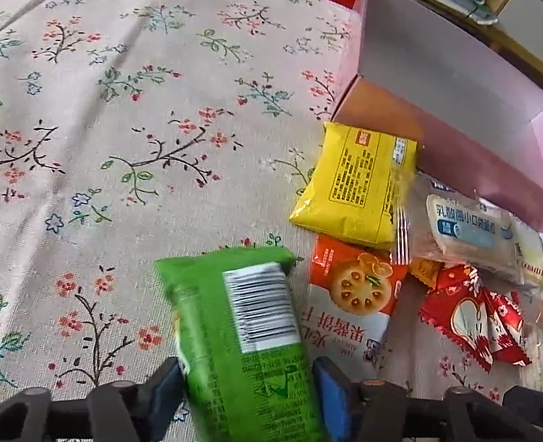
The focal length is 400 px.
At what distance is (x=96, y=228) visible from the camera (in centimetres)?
17.7

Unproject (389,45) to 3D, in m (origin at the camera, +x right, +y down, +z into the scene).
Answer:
(0.116, -0.175, 0.355)

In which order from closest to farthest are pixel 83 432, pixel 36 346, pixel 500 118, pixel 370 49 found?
pixel 83 432, pixel 36 346, pixel 370 49, pixel 500 118

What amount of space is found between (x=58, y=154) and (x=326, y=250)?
0.497 feet

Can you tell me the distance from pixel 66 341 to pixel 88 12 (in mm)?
255

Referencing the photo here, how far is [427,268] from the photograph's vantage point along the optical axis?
0.205 m

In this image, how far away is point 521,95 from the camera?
1.234ft

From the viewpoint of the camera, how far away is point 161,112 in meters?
0.226

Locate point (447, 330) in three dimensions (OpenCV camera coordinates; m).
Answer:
(0.086, 0.050, 0.175)

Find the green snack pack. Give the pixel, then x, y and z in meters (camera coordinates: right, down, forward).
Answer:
(246,360), at (-0.008, 0.046, 0.126)

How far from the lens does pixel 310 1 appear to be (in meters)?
0.356

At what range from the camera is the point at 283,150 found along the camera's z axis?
237mm

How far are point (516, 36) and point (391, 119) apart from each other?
3.330 feet

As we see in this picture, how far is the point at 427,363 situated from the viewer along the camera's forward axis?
7.66 inches

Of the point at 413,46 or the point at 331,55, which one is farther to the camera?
the point at 413,46

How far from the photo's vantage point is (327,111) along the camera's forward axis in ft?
0.884

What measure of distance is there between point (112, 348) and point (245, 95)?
175mm

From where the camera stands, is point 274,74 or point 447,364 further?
point 274,74
